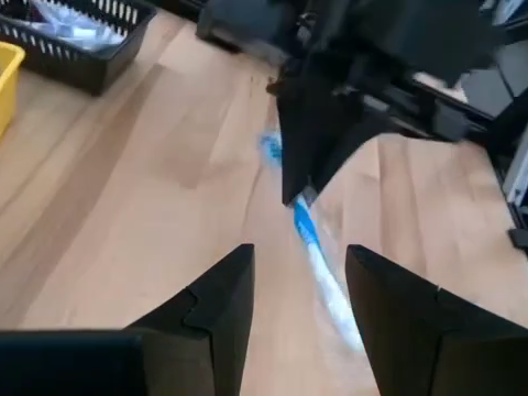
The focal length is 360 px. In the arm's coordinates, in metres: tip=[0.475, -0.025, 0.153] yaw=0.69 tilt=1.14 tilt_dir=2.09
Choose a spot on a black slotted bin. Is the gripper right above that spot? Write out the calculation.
Black slotted bin: at (87, 69)
Where the gripper would land: below the picture
Gap right in the picture ≈ -0.138 m
Gap up in the picture ≈ 0.228 m
Picture right, in the arm's axes = (cos(yaw), sin(yaw)) = (cos(0.69), sin(0.69)) = (0.771, 0.637)
Picture up, in the arm's axes = (-sin(yaw), cos(yaw)) = (-0.637, 0.771)
Move = gap right × picture right + gap up × picture up = -0.138 × (0.771, 0.637) + 0.228 × (-0.637, 0.771) = (-0.252, 0.088) m
Goal = tip + move = (0.475, -0.025) + (-0.252, 0.088) = (0.223, 0.063) m
Length of the move = √((-0.252)² + 0.088²) = 0.267 m
Lined up (within 0.02 m)? 0.267 ≥ 0.02, so no
